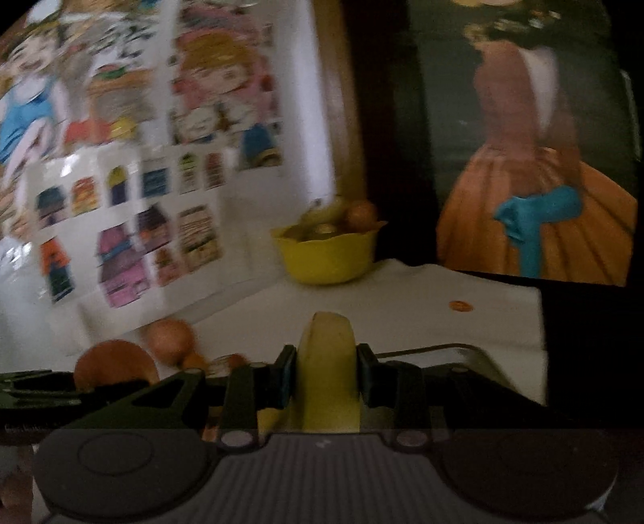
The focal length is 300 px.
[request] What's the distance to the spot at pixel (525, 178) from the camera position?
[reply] About 588 millimetres.
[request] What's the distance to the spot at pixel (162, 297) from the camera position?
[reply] About 402 millimetres.
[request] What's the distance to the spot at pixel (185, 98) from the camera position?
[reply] About 390 millimetres.
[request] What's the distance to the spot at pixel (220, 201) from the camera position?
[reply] About 486 millimetres.
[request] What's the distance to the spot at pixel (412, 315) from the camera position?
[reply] About 410 millimetres.
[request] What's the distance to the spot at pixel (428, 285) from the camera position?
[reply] About 497 millimetres.
